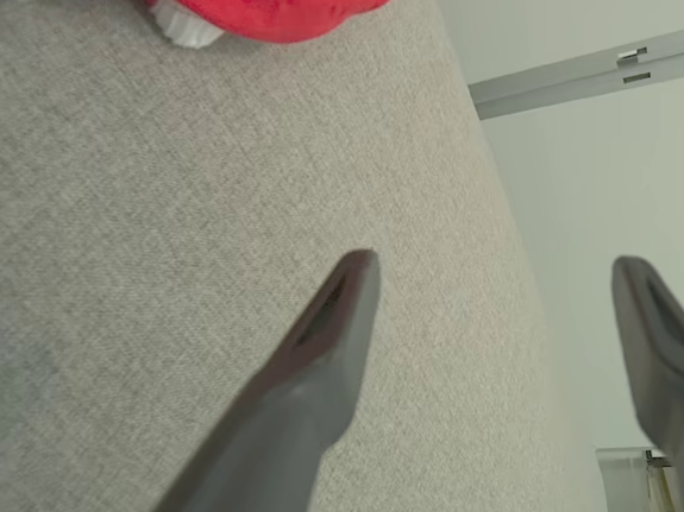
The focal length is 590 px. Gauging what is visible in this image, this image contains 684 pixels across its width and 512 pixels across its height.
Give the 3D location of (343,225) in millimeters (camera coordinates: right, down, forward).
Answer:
(1, -11, 212)

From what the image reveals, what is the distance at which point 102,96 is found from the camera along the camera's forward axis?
142 mm

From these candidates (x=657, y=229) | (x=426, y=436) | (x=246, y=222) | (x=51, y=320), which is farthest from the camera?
(x=657, y=229)

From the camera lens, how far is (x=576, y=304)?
96.5 centimetres

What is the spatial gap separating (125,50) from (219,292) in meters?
0.064

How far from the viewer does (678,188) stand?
743 mm

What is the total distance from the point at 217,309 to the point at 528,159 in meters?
0.718

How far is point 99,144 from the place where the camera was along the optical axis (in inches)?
5.55

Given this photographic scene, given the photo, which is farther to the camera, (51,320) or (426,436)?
(426,436)

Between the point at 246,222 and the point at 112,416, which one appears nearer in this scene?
the point at 112,416

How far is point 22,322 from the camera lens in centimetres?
12.7

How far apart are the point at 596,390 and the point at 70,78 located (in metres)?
1.178

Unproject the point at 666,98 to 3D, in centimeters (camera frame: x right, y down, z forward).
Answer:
(40.8, -20.3, 66.6)

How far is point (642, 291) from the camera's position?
0.085 m

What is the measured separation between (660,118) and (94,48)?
728 millimetres

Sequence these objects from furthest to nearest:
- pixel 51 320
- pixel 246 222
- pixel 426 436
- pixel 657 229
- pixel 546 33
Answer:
pixel 657 229 > pixel 546 33 > pixel 426 436 > pixel 246 222 > pixel 51 320

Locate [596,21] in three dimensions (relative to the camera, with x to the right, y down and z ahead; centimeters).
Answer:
(29.4, -27.7, 62.8)

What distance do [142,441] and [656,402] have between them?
0.116 metres

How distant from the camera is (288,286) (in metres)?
0.186

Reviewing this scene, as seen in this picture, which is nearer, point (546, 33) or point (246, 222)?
point (246, 222)

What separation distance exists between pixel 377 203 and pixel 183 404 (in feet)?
0.368

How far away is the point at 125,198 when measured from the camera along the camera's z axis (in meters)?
0.145

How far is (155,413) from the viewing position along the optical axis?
0.148 meters
